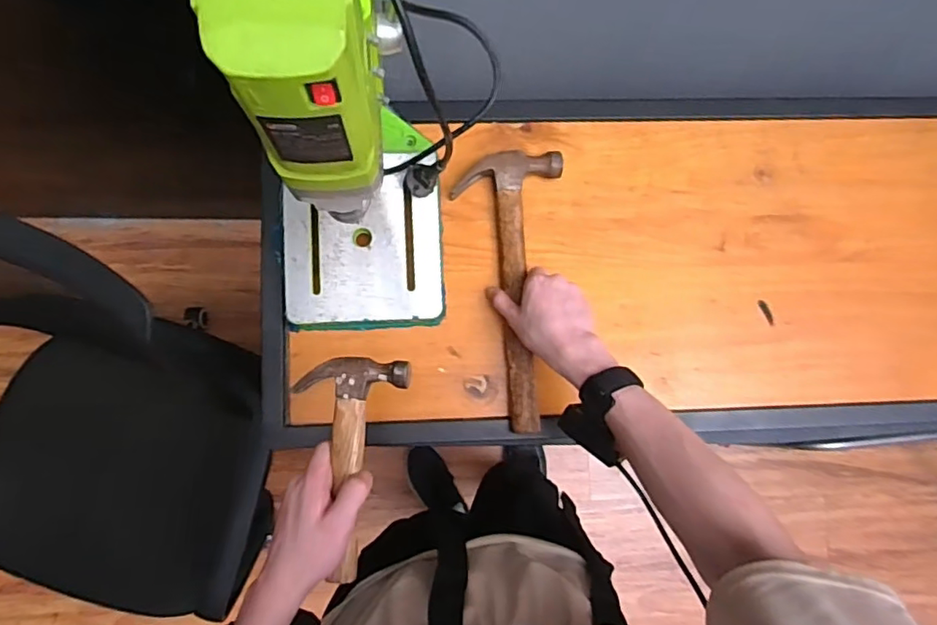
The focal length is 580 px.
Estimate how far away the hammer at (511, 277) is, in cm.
64.9
